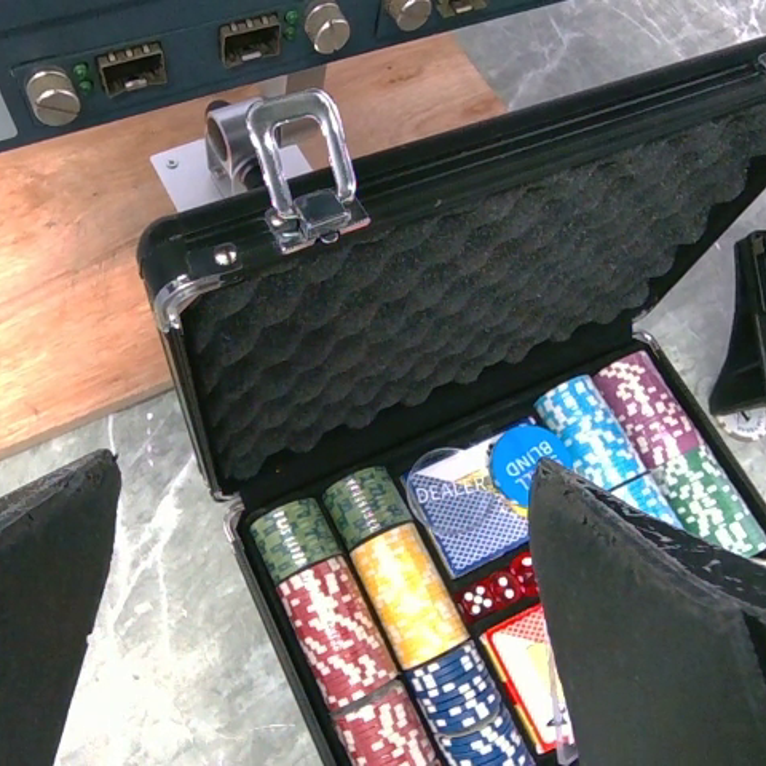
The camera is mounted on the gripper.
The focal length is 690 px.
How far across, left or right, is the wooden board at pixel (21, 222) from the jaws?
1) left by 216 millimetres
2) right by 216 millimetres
1)
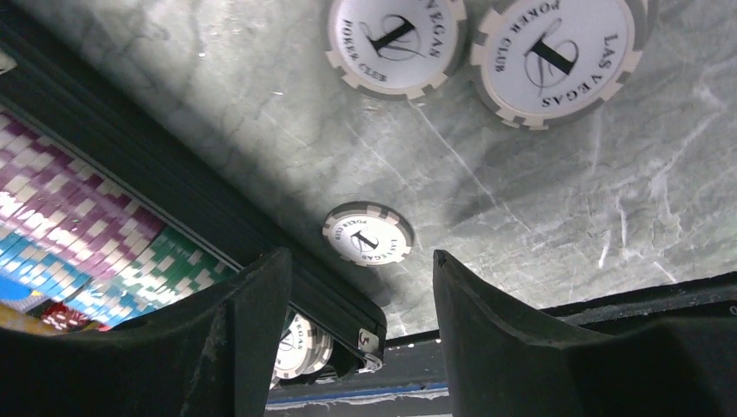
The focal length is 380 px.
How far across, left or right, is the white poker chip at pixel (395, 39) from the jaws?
Right by 11 millimetres
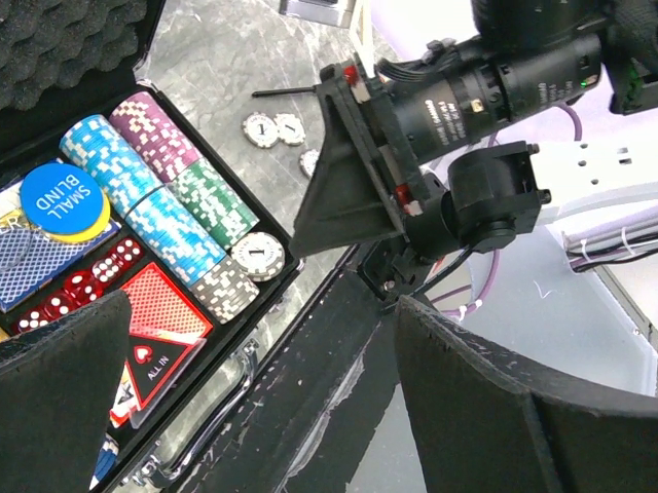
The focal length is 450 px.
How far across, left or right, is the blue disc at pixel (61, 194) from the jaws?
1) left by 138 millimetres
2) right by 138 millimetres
1)
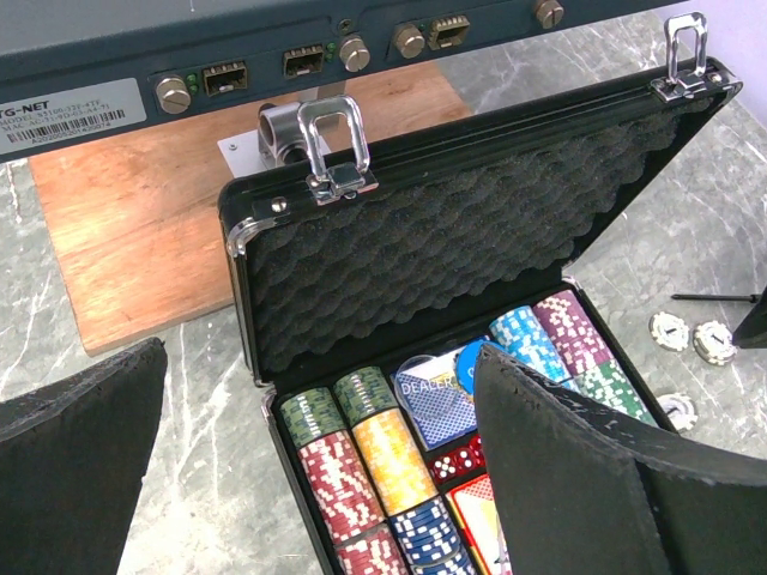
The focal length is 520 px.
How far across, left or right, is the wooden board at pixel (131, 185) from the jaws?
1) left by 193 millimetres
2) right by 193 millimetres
1)
